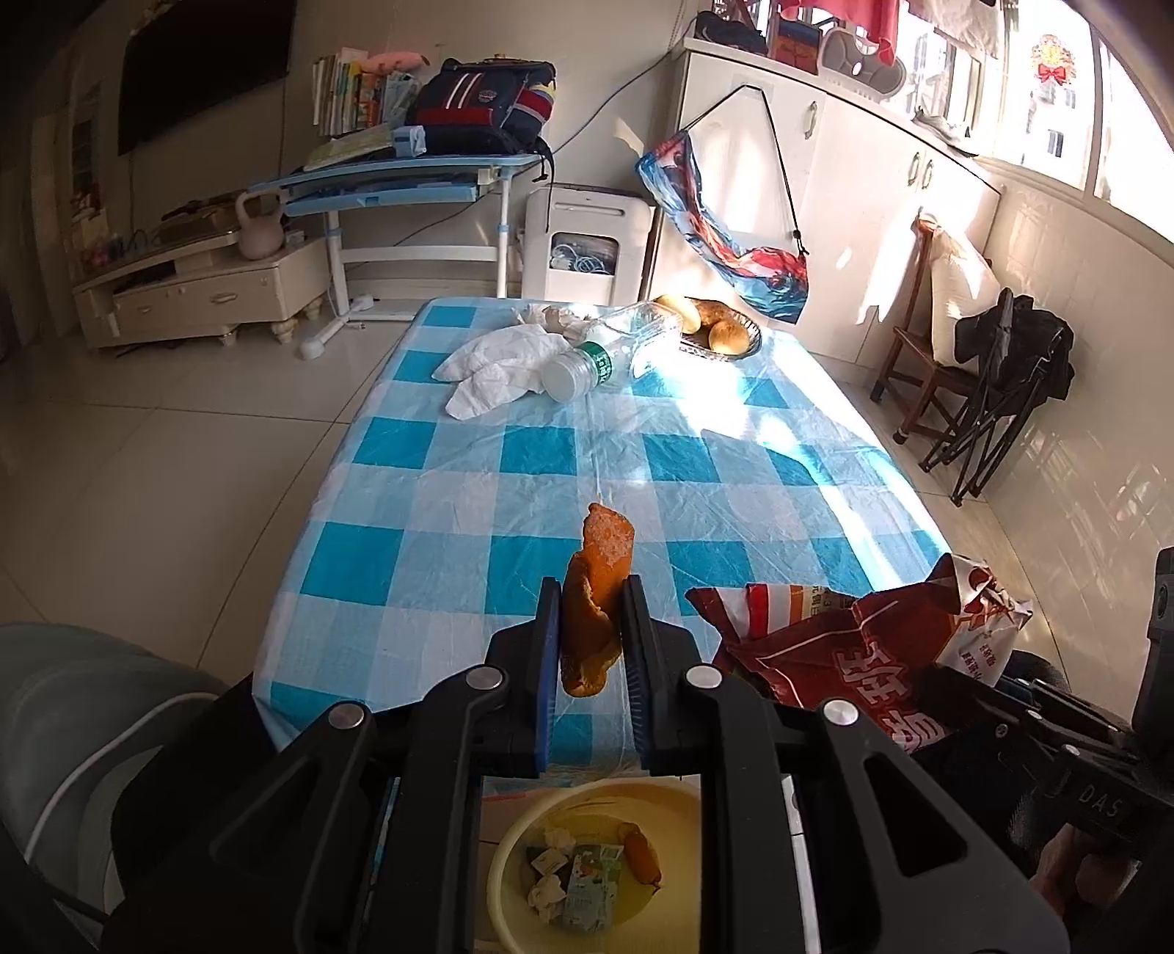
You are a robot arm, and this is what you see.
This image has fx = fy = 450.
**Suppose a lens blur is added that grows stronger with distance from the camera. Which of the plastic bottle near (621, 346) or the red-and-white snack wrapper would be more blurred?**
The plastic bottle.

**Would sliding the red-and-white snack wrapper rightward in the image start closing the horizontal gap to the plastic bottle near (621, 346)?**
No.

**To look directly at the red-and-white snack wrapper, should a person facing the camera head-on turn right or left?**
Left.

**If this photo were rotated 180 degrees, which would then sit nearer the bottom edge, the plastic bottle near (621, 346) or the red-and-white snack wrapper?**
The plastic bottle.

